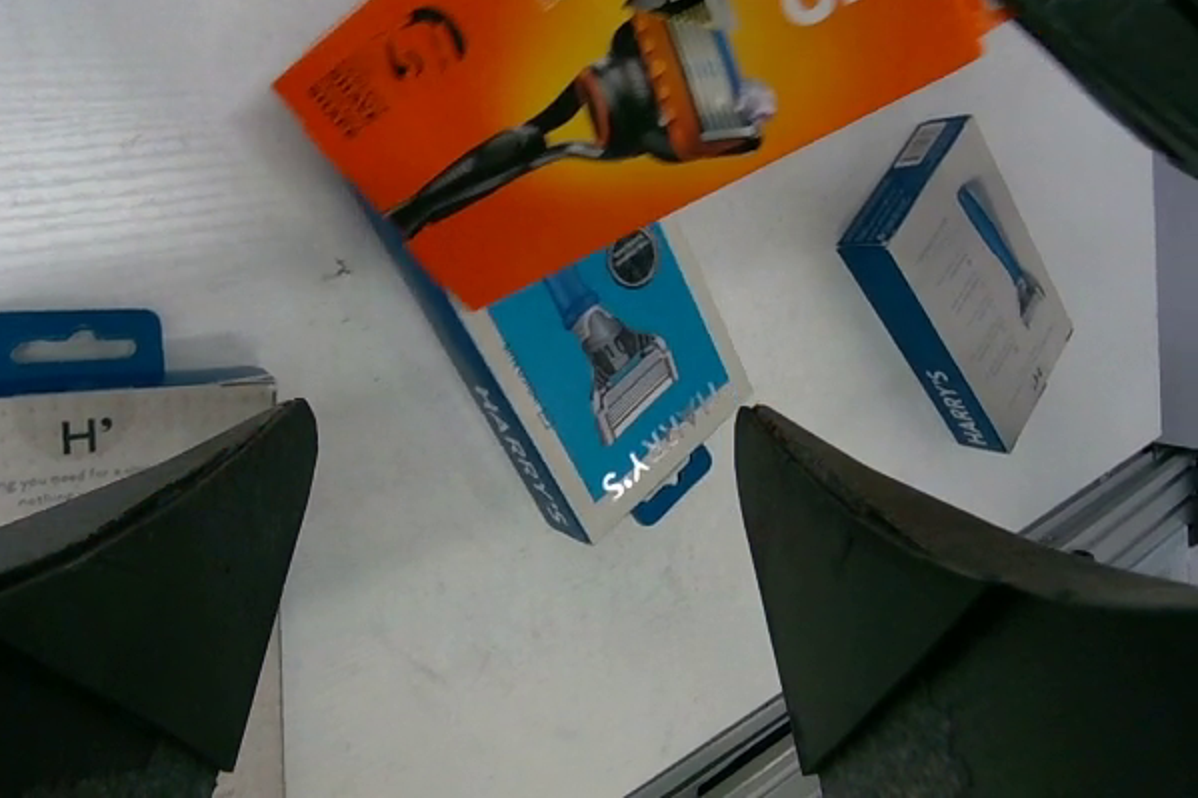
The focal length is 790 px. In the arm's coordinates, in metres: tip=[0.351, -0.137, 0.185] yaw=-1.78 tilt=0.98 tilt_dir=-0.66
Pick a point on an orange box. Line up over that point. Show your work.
Orange box: at (663, 13)
Spot straight below the gripper: (300, 354)
Error right in the picture ≈ 0.056 m
Error up in the picture ≈ 0.094 m
Picture right, in the arm's axes = (cos(yaw), sin(yaw)) = (cos(-1.78), sin(-1.78)) = (-0.208, -0.978)
Picture up, in the arm's axes = (-sin(yaw), cos(yaw)) = (0.978, -0.208)
Move = error right × picture right + error up × picture up = 0.056 × (-0.208, -0.978) + 0.094 × (0.978, -0.208) = (0.080, -0.074) m
New position = tip + move = (0.351, -0.137) + (0.080, -0.074) = (0.431, -0.211) m
Length of the move = √(0.080² + (-0.074)²) = 0.109 m
Lined up before moving (within 0.02 m)? 0.109 ≥ 0.02, so no
